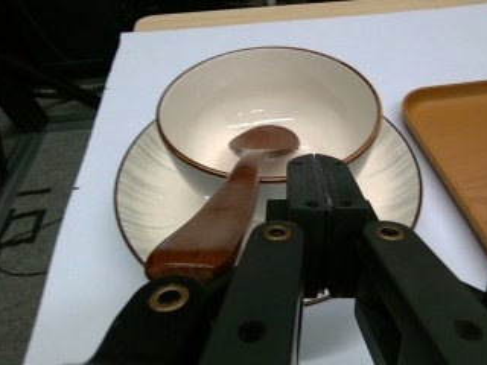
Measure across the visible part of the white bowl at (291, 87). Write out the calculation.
Actual size ≈ 11.3 cm
Opposite edges: (157, 114), (381, 114)
Apparent size = 381 − 157 = 224 px
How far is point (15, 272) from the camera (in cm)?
87.2
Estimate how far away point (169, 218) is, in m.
0.198
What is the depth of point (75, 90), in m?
1.233
